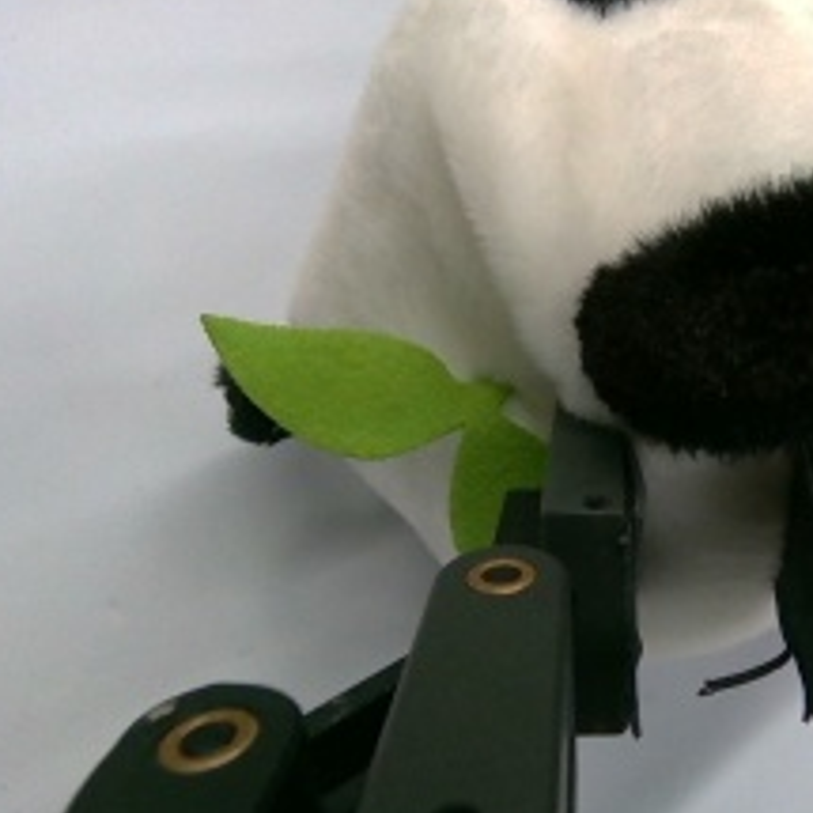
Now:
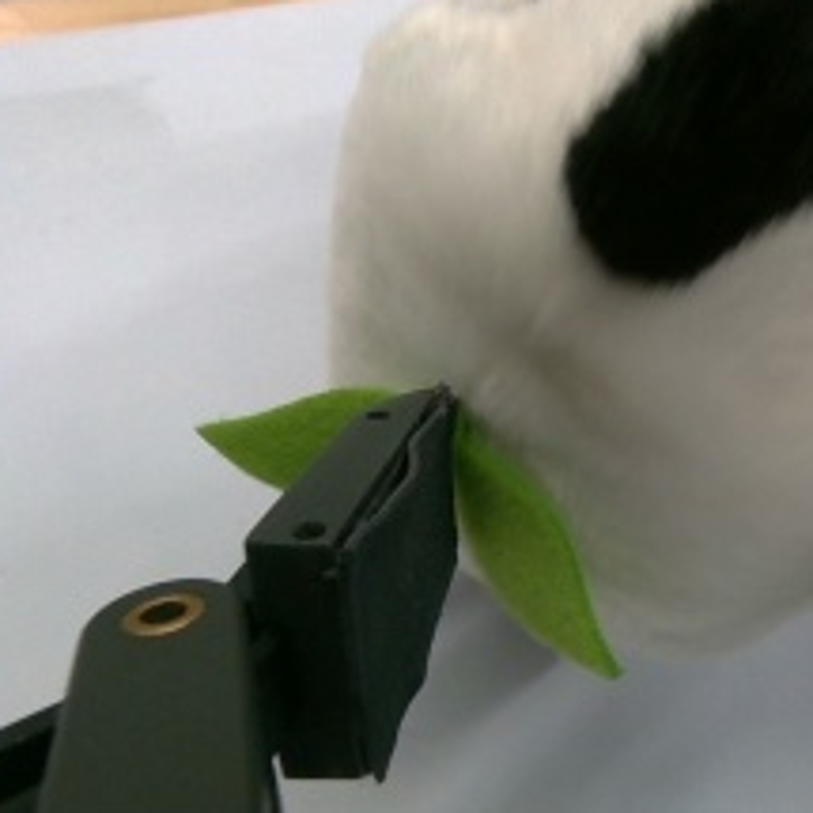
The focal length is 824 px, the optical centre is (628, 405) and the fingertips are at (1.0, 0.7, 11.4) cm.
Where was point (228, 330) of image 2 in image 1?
[193, 204]
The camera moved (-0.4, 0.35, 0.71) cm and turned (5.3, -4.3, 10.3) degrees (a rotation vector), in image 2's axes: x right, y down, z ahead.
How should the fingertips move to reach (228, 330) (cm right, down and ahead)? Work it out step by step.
Same point in image 1: (193, 204)
Lens distortion: too large to triangulate
Depth ≈ 20.7 cm
Right of the camera = (x − centre x) × depth / focal length = (228 − 628) × 20.7 / 824 = -10.0 cm
Down from the camera = (y − centre y) × depth / focal length = (330 − 405) × 20.7 / 824 = -1.9 cm
From the fingertips = (right, down, depth) − fingertips = (-10.0, -1.9, 20.7) − (1.0, 0.7, 11.4) = (-11.0, -2.6, 9.3) cm
If I closed now, would that point be between the fingertips? no
